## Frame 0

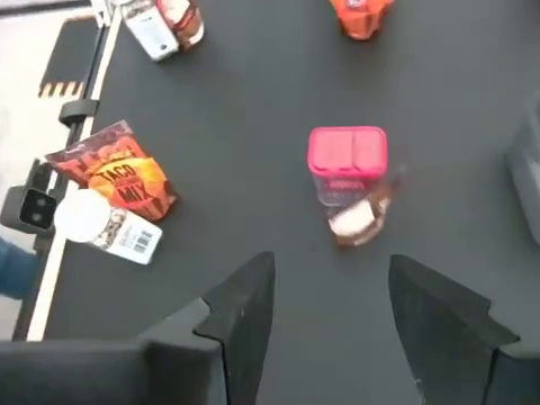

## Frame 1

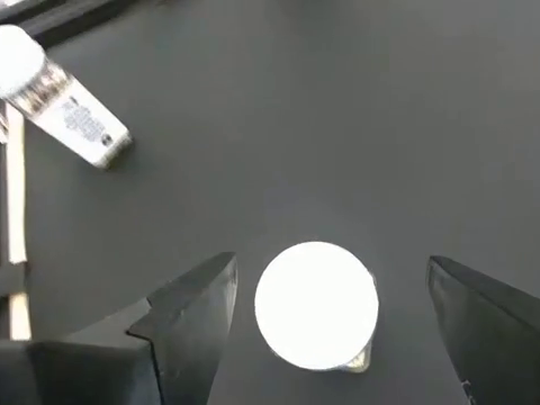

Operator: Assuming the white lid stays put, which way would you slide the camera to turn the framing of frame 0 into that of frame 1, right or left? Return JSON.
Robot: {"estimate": "left"}
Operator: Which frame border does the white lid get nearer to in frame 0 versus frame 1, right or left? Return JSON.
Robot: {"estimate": "left"}
